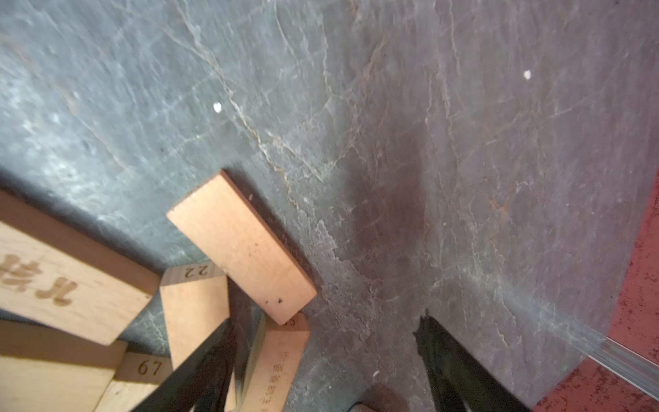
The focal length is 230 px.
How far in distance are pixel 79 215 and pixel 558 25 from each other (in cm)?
29.5

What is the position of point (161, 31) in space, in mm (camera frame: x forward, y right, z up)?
(83, -60, 57)

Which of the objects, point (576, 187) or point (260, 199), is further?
point (576, 187)

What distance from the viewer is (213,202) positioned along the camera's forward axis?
92 millimetres

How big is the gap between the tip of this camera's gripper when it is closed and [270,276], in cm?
3.6

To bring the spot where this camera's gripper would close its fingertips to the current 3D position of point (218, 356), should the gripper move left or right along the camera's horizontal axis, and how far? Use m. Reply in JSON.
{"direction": "left", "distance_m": 0.039}

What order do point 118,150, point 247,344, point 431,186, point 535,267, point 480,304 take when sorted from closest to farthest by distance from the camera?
1. point 118,150
2. point 247,344
3. point 431,186
4. point 480,304
5. point 535,267

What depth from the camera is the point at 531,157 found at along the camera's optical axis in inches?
7.48

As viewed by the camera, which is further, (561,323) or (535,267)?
(561,323)

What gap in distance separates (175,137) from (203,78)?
24 mm

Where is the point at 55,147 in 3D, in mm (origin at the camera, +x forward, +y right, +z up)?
(80, -94, 18)

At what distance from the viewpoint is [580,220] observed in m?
0.254

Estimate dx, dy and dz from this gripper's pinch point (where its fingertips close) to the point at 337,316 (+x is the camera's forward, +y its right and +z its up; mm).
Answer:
(57, 7, -20)

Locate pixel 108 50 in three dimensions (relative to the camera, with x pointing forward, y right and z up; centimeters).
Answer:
(7.9, -7.5, 4.9)

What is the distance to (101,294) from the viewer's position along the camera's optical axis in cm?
8.5

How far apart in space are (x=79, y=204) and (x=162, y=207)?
26mm

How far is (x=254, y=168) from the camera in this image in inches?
4.27

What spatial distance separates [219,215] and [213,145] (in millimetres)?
28

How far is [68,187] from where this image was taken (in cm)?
8.5

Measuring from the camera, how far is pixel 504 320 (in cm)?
24.4

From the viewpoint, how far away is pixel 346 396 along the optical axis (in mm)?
176

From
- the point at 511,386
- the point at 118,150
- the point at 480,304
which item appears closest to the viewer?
the point at 118,150

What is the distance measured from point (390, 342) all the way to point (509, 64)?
0.203 meters

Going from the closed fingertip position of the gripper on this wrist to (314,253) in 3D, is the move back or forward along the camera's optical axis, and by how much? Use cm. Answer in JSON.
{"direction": "forward", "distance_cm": 3.8}

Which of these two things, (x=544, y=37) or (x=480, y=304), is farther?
(x=480, y=304)

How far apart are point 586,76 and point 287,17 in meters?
0.250

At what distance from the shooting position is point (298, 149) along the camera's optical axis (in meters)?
0.114
